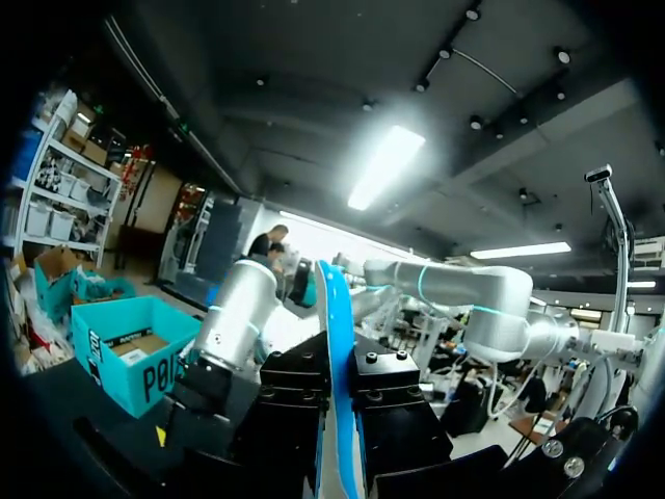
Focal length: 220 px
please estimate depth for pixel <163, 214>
About 3.18 m

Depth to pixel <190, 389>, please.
About 0.21 m

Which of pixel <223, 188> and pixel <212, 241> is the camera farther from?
Pixel <223, 188>

